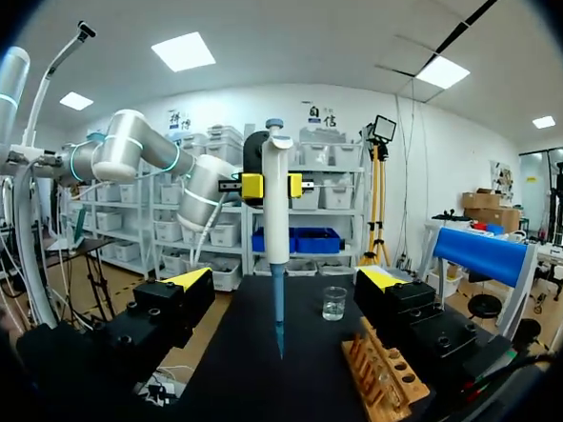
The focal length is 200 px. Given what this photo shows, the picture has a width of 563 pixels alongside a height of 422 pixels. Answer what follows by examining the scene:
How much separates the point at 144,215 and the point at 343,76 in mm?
3229

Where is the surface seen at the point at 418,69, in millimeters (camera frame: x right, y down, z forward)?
(1632, -1667, 1510)

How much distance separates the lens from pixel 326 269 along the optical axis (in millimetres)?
2127

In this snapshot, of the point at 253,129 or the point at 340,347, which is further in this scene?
the point at 253,129

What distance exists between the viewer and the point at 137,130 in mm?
393

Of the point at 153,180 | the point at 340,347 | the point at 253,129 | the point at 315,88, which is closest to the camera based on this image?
the point at 340,347

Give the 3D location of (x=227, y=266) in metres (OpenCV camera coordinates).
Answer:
(-0.596, 0.610, 2.099)

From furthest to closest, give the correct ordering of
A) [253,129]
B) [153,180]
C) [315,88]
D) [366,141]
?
[315,88], [153,180], [253,129], [366,141]

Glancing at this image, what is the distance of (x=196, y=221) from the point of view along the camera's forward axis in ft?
1.368

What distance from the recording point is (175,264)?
207.6 centimetres

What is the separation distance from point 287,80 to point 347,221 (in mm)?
2019

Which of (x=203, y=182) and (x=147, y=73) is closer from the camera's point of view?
(x=203, y=182)

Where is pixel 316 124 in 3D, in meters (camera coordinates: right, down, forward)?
(0.446, -1.099, 2.360)

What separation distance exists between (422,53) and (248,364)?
2.671 meters

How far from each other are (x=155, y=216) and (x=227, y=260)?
1.261 m

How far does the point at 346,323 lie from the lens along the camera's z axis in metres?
0.463

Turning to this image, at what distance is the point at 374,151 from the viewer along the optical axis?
1685 mm

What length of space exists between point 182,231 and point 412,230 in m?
2.966

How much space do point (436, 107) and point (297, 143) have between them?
2.661 m

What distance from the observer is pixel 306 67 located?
6.397 feet

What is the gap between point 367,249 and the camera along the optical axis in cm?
192.1

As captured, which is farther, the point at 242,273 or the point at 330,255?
the point at 242,273

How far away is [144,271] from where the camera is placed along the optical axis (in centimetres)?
203.7
